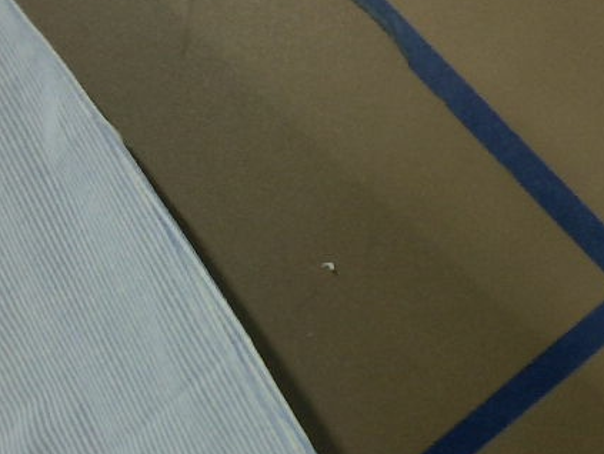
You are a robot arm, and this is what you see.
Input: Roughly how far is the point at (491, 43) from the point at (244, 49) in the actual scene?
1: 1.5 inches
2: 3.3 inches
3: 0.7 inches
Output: 2
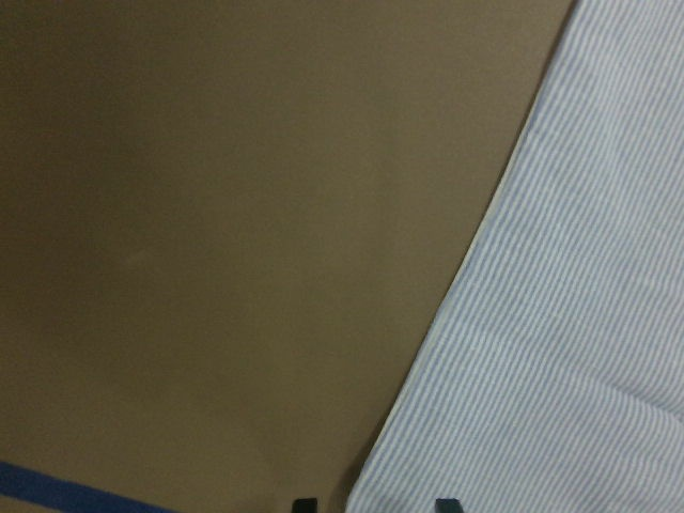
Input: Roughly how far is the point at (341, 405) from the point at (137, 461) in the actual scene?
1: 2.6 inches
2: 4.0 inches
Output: 1
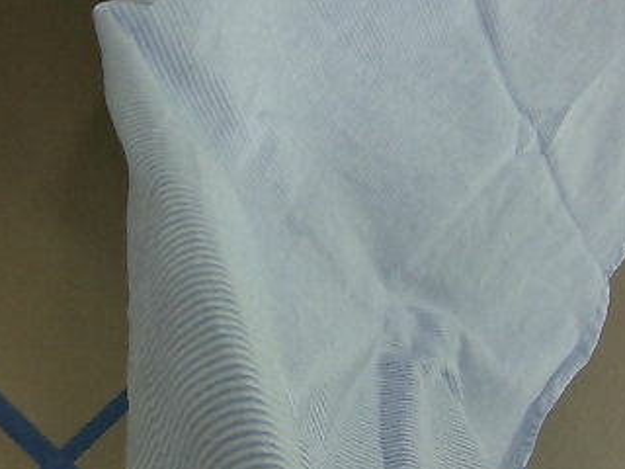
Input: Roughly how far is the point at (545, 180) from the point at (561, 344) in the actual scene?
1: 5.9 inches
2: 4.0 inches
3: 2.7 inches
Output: 2
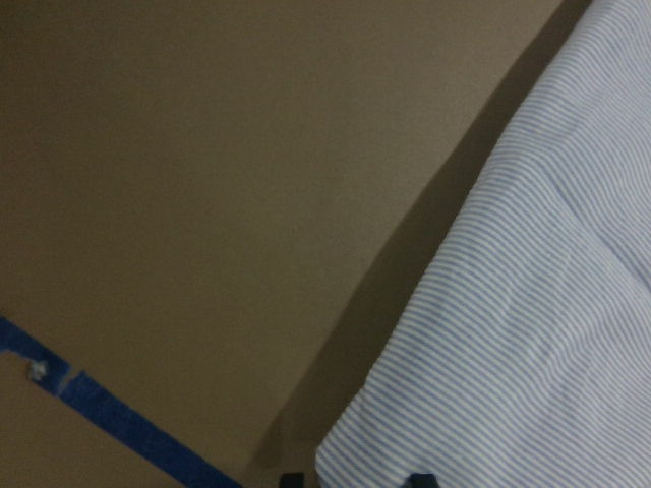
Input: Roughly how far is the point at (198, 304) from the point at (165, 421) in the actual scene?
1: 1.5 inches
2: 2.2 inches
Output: 1
